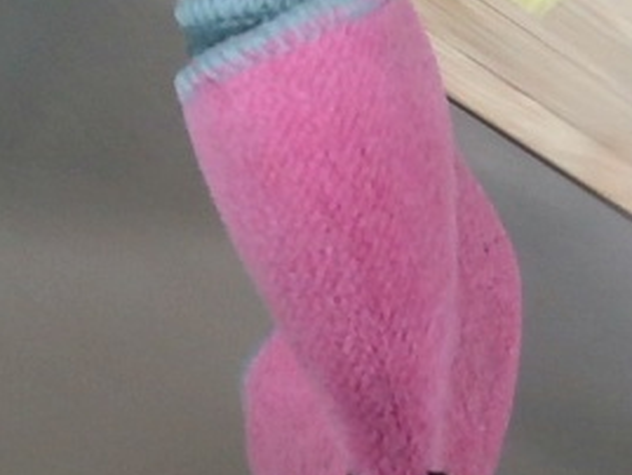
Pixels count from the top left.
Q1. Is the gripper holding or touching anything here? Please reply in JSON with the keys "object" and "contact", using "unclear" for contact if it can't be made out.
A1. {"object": "pink cloth", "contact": "unclear"}

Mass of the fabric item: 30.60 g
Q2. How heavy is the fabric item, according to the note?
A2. 30.60 g

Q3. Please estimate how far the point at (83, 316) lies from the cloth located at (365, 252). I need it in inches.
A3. Approximately 11.4 inches

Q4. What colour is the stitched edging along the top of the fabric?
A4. The stitched edging is light blue.

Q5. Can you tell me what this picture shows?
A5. A fuzzy pink cloth with contrasting stitched edging hangs in folds in front of a plain grey background, with a pale wooden surface in the upper right corner.

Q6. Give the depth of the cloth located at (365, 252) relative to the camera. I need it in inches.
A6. Approximately 5.5 inches

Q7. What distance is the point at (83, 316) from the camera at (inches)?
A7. Approximately 16.1 inches

